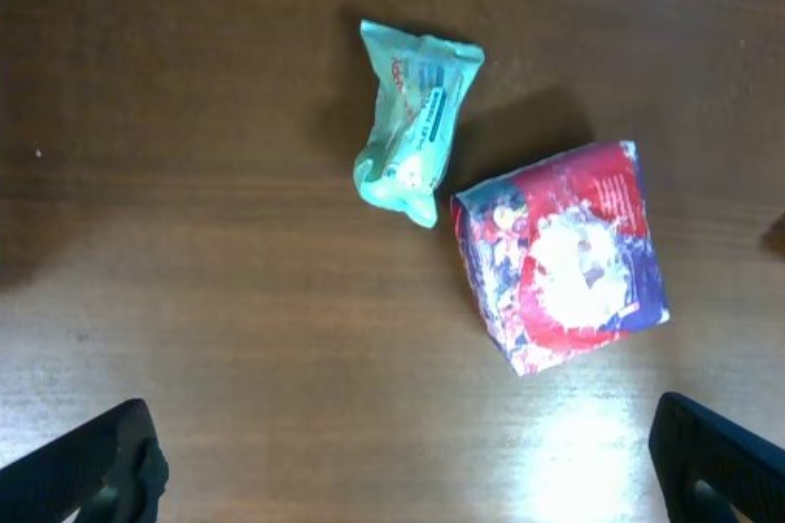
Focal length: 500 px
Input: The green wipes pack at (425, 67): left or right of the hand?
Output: right
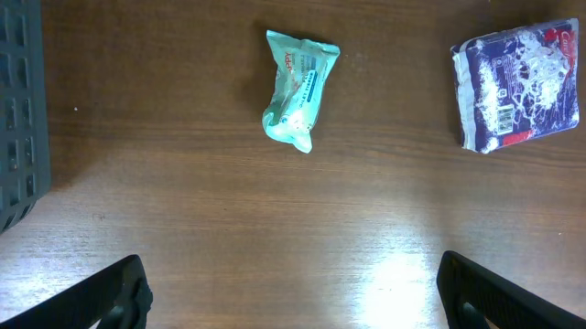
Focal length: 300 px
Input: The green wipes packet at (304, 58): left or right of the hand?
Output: right
